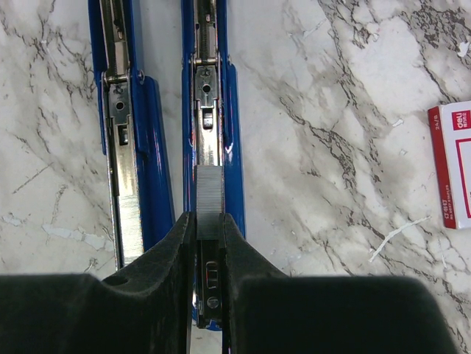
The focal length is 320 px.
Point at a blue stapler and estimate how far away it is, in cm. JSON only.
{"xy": [129, 103], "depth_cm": 16.6}
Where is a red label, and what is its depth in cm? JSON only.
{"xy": [463, 123], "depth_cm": 17.1}
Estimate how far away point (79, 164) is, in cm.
19.5
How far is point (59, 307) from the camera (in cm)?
3.2
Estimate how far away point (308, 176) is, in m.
0.186
